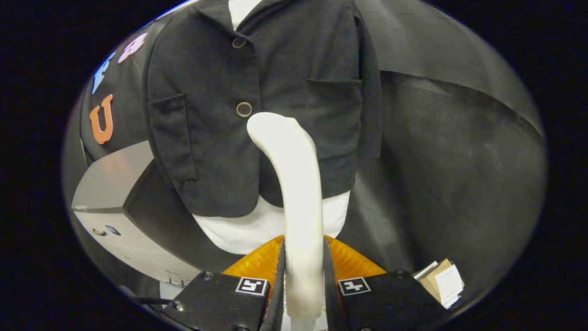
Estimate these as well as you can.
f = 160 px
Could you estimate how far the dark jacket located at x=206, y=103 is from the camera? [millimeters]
Roughly 187 millimeters.

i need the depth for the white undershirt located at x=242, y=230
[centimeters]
It's roughly 29.2 centimeters from the lens.

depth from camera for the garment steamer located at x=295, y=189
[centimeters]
The depth is 12.5 centimeters.

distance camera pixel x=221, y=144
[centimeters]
Around 21.8 centimeters.

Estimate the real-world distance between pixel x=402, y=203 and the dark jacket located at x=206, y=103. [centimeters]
Looks like 72.9 centimeters.

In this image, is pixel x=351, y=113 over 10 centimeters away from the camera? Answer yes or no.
Yes

